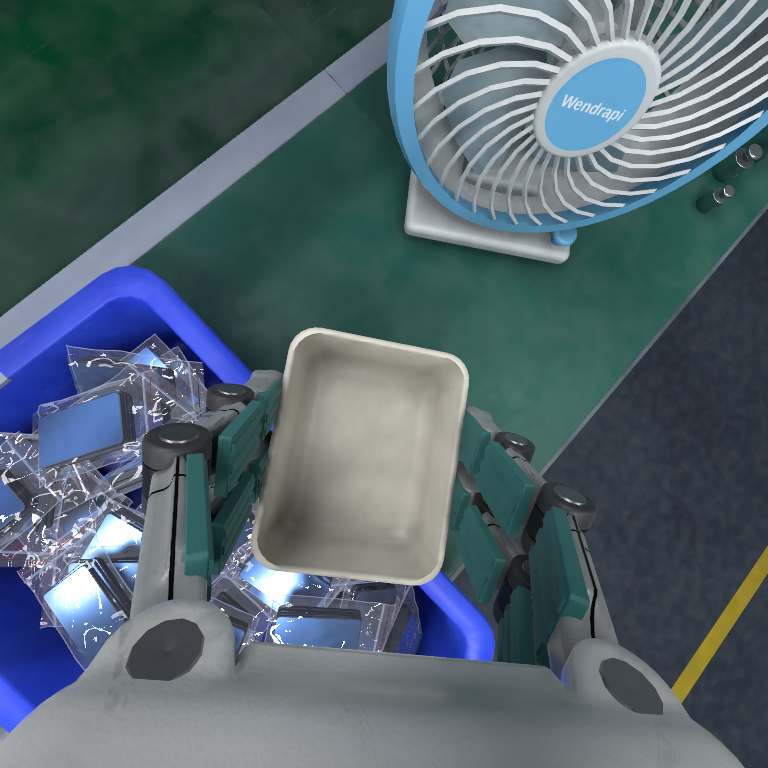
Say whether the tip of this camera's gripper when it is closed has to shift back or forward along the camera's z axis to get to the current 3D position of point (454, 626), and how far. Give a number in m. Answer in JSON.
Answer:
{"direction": "forward", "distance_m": 0.110}

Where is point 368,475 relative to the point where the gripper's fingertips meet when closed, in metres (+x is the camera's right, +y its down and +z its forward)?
(-0.001, 0.016, 0.025)

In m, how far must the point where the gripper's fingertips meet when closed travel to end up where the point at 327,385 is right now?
0.04

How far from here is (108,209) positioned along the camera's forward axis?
0.998ft

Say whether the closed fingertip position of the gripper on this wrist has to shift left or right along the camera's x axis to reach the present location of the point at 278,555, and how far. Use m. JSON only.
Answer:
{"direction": "left", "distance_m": 0.036}

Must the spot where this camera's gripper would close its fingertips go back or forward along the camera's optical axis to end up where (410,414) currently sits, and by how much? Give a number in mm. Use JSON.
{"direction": "forward", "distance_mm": 30}

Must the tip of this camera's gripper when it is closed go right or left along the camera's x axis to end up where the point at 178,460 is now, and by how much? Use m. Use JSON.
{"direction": "left", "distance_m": 0.039}

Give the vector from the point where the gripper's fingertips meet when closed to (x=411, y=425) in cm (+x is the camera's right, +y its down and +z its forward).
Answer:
(2.1, -0.8, 3.0)

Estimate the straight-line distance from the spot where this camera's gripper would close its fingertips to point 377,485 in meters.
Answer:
0.03

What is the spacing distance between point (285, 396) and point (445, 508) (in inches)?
3.26

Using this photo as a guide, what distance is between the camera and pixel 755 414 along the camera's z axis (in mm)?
1282

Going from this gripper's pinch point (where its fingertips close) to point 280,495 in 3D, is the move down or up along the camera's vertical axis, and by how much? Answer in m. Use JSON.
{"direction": "down", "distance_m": 0.021}

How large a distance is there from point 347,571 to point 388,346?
0.10 meters

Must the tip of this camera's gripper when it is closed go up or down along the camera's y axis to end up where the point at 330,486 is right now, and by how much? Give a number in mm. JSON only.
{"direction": "down", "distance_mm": 20}

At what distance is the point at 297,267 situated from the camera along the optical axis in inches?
12.59

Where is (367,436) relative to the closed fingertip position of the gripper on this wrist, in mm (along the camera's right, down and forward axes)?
(-1, -3, 26)

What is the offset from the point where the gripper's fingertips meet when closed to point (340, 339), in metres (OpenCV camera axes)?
(-0.012, -0.049, 0.003)

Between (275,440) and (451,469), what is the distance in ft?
0.25

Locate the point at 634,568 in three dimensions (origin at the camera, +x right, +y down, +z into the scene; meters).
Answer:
(0.844, 0.622, 1.162)

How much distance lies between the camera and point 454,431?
0.15 metres
